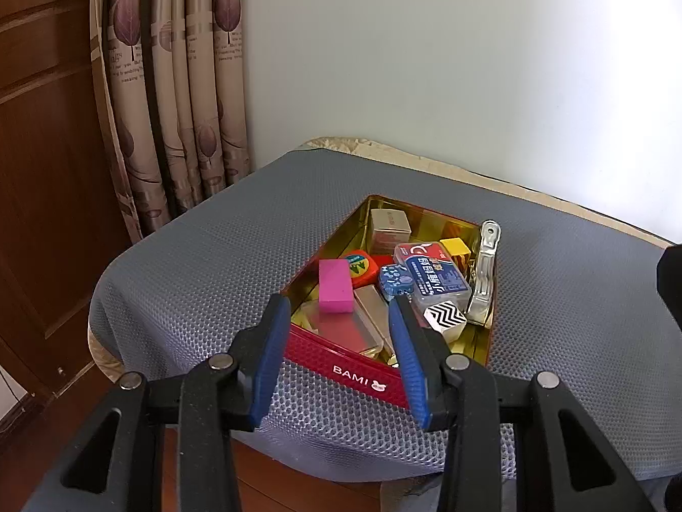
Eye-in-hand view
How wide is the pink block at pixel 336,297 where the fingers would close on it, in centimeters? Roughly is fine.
Around 3 cm
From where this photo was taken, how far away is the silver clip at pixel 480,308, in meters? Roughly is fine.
Around 0.27 m
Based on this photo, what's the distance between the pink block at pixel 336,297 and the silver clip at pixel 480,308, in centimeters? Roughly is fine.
Around 14 cm
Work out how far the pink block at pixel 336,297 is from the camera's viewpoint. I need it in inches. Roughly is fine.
Around 11 in
